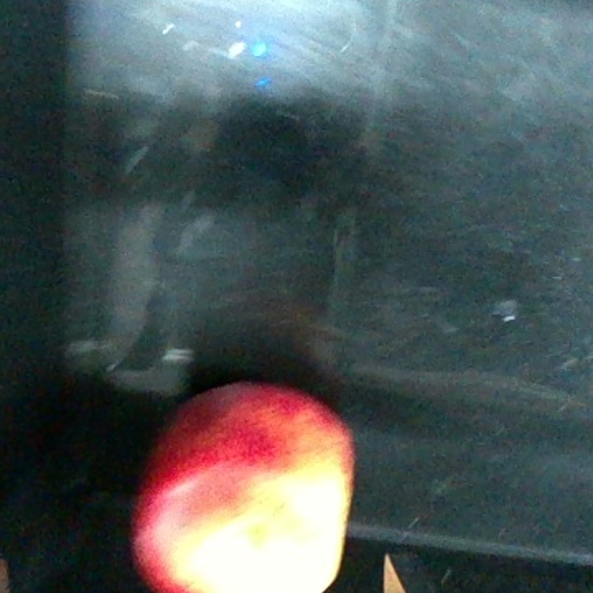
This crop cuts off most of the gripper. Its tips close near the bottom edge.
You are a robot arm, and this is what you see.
Question: Give the straight-line distance between the apple seen at [241, 513] and the tool tip. (in cm) Return JSON.
Answer: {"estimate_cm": 3.5}

